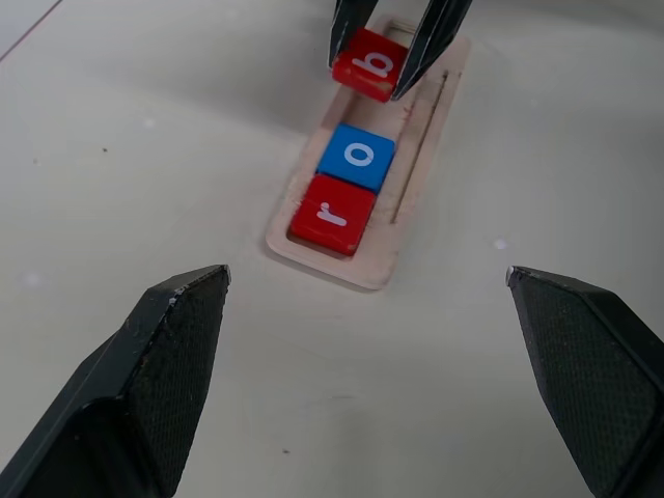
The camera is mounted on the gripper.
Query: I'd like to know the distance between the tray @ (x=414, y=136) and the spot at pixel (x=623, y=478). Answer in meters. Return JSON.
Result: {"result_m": 0.178}
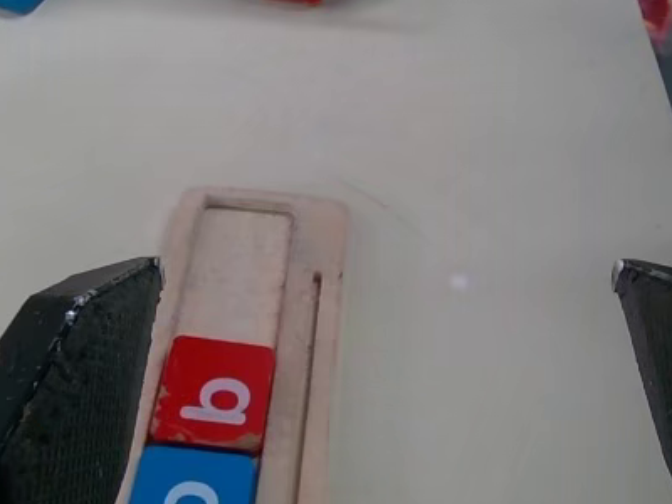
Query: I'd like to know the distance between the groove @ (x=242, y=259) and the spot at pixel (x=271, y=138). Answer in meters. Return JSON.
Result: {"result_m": 0.058}
